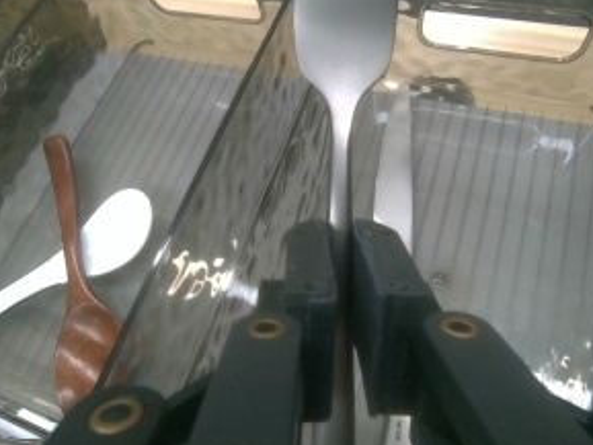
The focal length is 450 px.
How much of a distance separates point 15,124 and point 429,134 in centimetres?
26.3

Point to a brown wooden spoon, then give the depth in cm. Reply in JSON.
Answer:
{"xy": [76, 308], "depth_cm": 23.5}

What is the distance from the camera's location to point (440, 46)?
0.840 feet

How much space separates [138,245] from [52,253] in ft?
0.235

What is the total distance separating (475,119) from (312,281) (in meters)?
0.224

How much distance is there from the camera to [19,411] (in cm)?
23.5

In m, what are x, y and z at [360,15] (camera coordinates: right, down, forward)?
(0.018, -0.060, 0.129)

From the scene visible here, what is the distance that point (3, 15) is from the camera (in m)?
0.271

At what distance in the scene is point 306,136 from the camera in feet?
0.687

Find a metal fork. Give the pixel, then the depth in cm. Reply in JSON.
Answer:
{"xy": [341, 42], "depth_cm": 12.8}

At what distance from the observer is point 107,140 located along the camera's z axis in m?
0.305

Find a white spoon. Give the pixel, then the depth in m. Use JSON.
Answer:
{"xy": [117, 230], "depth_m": 0.250}

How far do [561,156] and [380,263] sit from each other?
0.214m

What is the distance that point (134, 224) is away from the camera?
24.7 centimetres

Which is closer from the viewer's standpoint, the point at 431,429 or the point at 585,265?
the point at 431,429

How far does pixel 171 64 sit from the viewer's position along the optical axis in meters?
0.325

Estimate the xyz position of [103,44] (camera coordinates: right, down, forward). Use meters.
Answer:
(-0.146, -0.135, 0.337)

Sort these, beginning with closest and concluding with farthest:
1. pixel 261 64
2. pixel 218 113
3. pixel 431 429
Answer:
pixel 431 429, pixel 261 64, pixel 218 113

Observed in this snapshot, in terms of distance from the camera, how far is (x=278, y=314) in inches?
2.88

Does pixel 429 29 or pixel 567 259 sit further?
pixel 429 29
